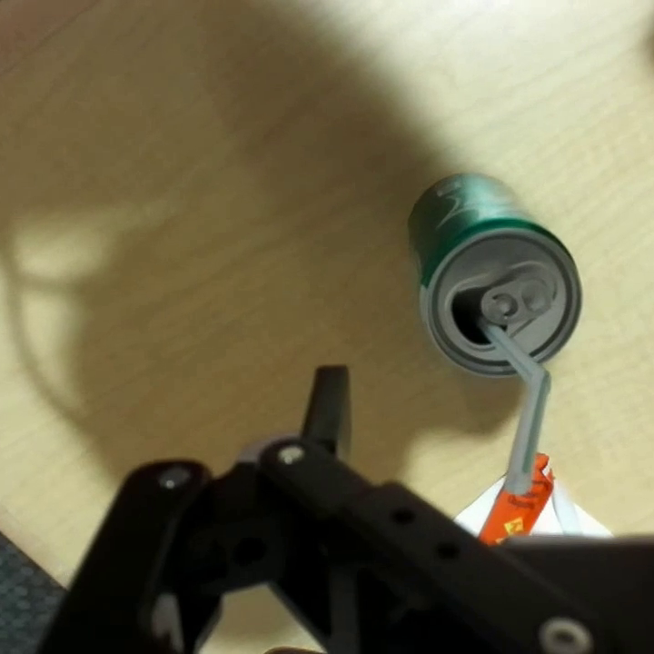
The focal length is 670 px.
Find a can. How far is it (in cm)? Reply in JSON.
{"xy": [495, 264], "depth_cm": 22.4}
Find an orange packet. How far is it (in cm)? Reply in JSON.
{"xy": [515, 511], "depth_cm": 37.6}
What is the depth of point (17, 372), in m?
0.342
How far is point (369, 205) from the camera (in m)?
0.317
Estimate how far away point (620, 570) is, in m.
0.091
